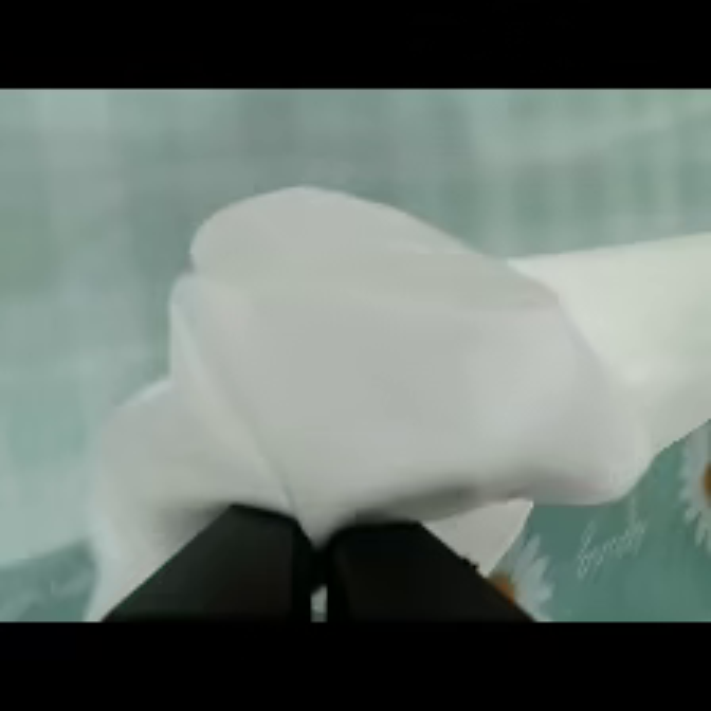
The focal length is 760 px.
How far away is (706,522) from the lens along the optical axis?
68.9cm

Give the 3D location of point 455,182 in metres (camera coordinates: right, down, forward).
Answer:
(0.085, -0.127, 0.520)

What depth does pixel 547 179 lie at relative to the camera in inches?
22.60

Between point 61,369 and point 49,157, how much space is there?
10.3cm

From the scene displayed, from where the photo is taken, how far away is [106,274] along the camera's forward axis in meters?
0.388

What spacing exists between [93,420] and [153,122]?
6.18 inches

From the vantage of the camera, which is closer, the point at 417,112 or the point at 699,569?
the point at 417,112

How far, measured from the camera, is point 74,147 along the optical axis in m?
0.373

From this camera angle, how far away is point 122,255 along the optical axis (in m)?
0.392

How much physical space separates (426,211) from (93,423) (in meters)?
0.257

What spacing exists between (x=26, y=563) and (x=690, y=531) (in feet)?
1.832

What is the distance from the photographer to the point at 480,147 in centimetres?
53.1

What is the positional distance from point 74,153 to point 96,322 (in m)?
0.083

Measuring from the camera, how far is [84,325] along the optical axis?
0.383m

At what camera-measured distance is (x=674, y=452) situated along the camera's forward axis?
0.669 metres

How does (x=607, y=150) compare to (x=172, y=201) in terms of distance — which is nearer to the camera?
(x=172, y=201)

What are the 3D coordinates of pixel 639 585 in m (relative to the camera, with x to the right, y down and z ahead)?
(0.255, 0.181, 0.631)

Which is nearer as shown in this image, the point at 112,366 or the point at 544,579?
the point at 112,366

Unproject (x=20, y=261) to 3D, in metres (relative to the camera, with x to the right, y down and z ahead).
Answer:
(-0.148, -0.051, 0.364)

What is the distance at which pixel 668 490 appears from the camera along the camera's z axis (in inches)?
26.03

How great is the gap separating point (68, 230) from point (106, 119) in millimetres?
59
